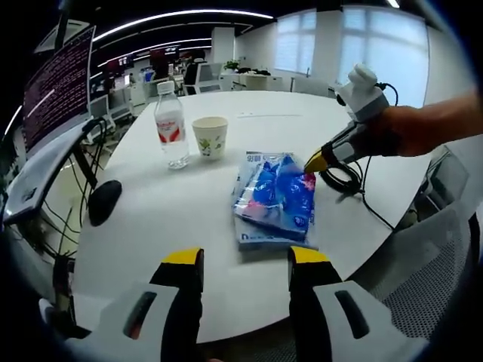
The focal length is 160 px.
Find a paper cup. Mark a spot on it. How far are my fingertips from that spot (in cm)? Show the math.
Where the fingertips would meet: at (242, 241), depth ≈ 12.4 cm
Paper cup: at (210, 128), depth ≈ 28.0 cm
Ahead = object depth - fingertip depth = 28.0 - 12.4 = 15.6 cm
Right of the fingertips ≈ -6.4 cm
Down from the fingertips ≈ -14.5 cm
Straight-line distance = √(ahead² + right² + down²) = √(15.6² + (-6.4)² + (-14.5)²) = 22.2 cm
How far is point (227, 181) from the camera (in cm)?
28.8
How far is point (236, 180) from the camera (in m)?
0.27
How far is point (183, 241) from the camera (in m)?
0.19
